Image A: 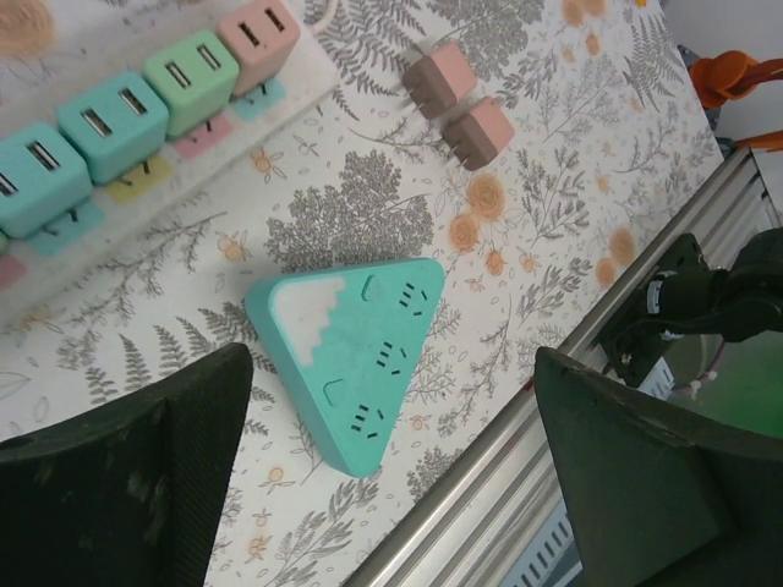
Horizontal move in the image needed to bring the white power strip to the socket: right.
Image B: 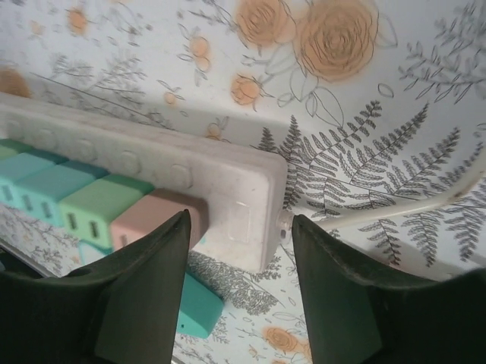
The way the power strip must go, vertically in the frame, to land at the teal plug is down.
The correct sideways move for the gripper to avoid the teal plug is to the right.
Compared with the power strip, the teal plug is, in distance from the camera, farther.
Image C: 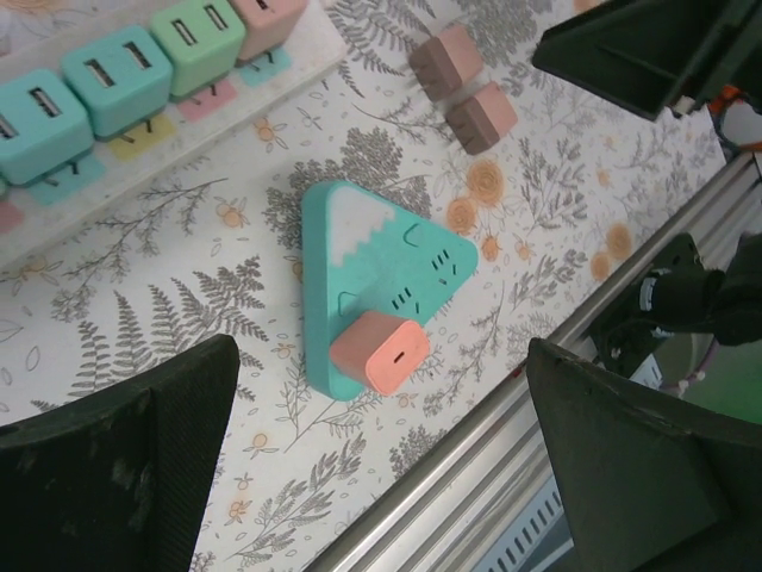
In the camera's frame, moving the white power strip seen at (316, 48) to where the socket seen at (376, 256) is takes 3.8 centimetres right, 13.1 centimetres down and 0.3 centimetres forward.
